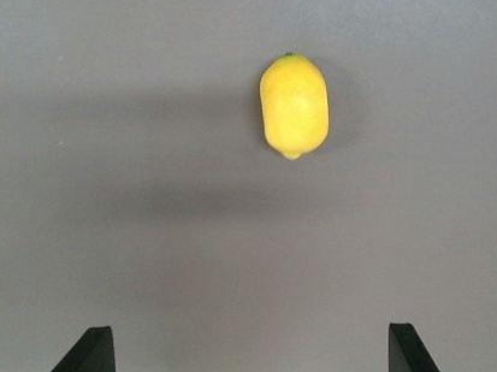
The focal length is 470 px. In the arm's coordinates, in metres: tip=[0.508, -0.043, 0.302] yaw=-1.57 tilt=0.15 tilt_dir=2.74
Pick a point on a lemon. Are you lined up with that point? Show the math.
Lemon: at (294, 89)
Spot straight below the gripper: (283, 157)
Offset right in the image ≈ 0.010 m
Offset up in the image ≈ 0.061 m
Image right, in the arm's axes = (cos(yaw), sin(yaw)) = (cos(-1.57), sin(-1.57)) = (0.001, -1.000)
Image up, in the arm's axes = (-sin(yaw), cos(yaw)) = (1.000, 0.001)
Move = offset right * image right + offset up * image up = 0.010 * (0.001, -1.000) + 0.061 * (1.000, 0.001) = (0.061, -0.010) m
Target = tip + move = (0.508, -0.043) + (0.061, -0.010) = (0.569, -0.053) m
Distance to move = sqrt(0.061^2 + (-0.010)^2) = 0.062 m
Lined up (within 0.02 m)? 0.062 >= 0.02, so no
